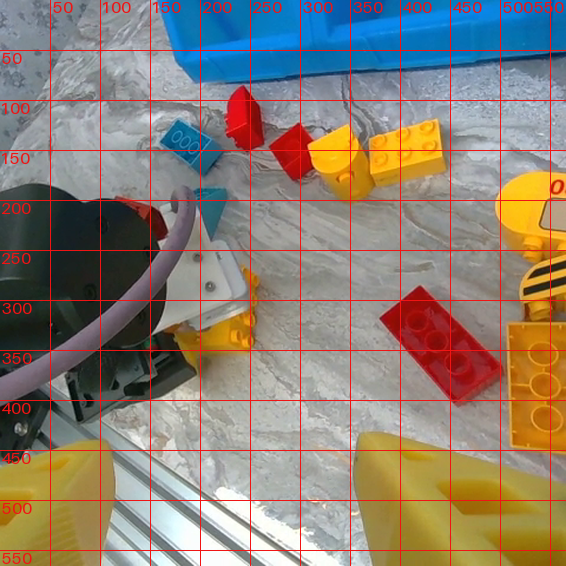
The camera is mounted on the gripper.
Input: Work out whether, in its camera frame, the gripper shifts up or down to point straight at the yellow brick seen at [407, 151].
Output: up
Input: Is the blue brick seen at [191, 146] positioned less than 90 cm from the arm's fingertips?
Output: yes
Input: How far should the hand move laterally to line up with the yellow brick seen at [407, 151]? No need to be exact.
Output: 12 cm to the right
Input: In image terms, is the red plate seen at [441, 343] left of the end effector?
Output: no
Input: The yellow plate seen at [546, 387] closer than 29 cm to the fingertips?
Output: yes
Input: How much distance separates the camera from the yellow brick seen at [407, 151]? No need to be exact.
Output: approx. 31 cm
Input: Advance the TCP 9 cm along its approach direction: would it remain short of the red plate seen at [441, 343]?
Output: yes
